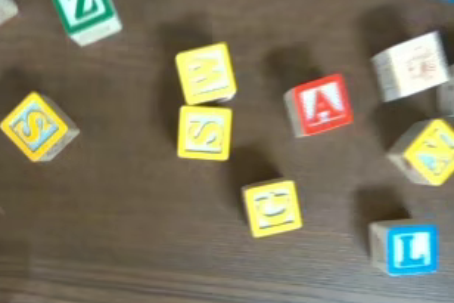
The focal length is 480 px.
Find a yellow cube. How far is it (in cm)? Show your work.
Pixel: (204, 64)
Endpoints: (200, 49), (213, 101)
Size in pixels = √((213 - 200)² + (101 - 49)²) = 54 px
Real size ≈ 3.1 cm
Depth = focal length · real size / size in pixels = 480 · 3.1 / 54 = 27.6 cm
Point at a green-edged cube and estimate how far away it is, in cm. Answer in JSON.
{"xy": [83, 0], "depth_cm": 27.7}
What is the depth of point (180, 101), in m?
0.315
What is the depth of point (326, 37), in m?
0.313
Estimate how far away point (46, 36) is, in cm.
30.9
